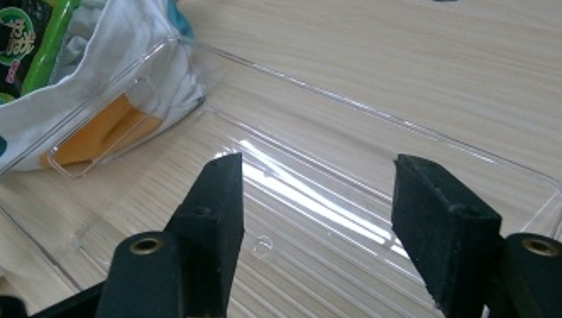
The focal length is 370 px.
Query: Distance of the green packet at (9, 32) from the lens? Give it in centimetres. Use a full sentence.
Result: Along the camera's viewing axis, the green packet at (9, 32) is 32.5 cm out.
Query: Taking the spot at pixel (447, 303) as the closer one, how much farther is the spot at pixel (73, 16)? Give it in centimetres. Use a full sentence.
Result: Compared with the spot at pixel (447, 303), the spot at pixel (73, 16) is farther from the lens by 24.4 cm.
Query: Which is more close to camera, the spot at pixel (427, 213) or the spot at pixel (7, 134)? Use a full sentence.
Result: Between the spot at pixel (427, 213) and the spot at pixel (7, 134), the one more in the foreground is the spot at pixel (427, 213).
Query: How far away does the spot at pixel (176, 78) sit from the point where this was shot? Give it in centimetres. Use a full sentence.
Result: Measured from the camera, the spot at pixel (176, 78) is 29.7 cm away.
Query: In the actual world, the spot at pixel (447, 303) is how far from the green packet at (9, 32)? Give it in centimetres. Use a full sentence.
Result: Taking depth into account, the spot at pixel (447, 303) and the green packet at (9, 32) are 39.7 cm apart.
Query: Identify whichever of the spot at pixel (505, 186) and the spot at pixel (163, 175) lies farther from the camera. Use a full sentence.
Result: For the spot at pixel (505, 186) versus the spot at pixel (163, 175), the deeper object is the spot at pixel (163, 175).
